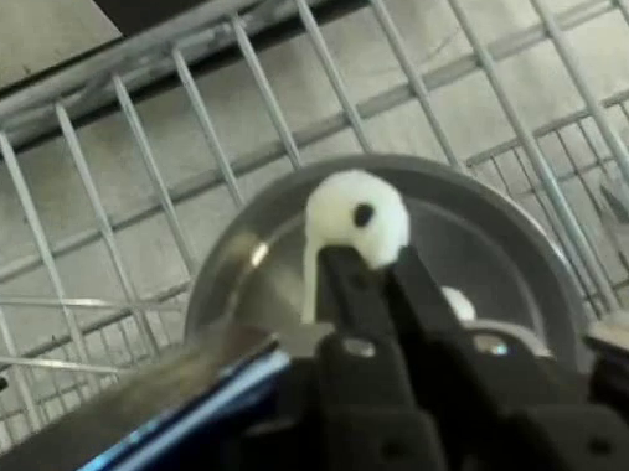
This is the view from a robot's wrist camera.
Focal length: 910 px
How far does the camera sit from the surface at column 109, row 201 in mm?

about 1040 millimetres

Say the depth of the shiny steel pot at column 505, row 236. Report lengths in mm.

about 231 millimetres

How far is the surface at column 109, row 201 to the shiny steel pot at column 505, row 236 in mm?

about 859 millimetres

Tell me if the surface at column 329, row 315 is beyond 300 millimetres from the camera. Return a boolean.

false

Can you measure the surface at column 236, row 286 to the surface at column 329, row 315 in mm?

about 89 millimetres

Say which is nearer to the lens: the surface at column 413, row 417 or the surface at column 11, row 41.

the surface at column 413, row 417

